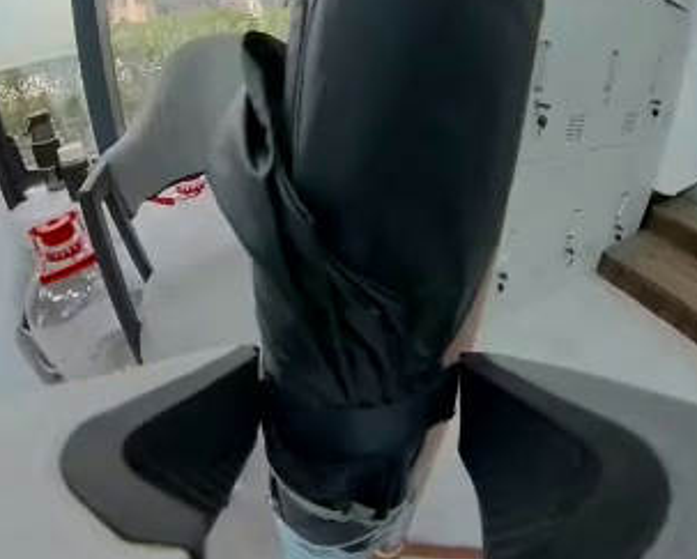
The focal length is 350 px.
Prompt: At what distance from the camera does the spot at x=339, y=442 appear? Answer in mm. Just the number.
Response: 105

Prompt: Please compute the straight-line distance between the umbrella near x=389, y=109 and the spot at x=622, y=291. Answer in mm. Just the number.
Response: 1409

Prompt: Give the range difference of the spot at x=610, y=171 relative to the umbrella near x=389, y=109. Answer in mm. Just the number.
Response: 800

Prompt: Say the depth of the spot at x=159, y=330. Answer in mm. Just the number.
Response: 443

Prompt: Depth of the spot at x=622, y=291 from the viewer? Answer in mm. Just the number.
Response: 1081

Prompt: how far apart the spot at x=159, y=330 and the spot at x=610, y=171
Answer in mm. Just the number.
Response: 1171

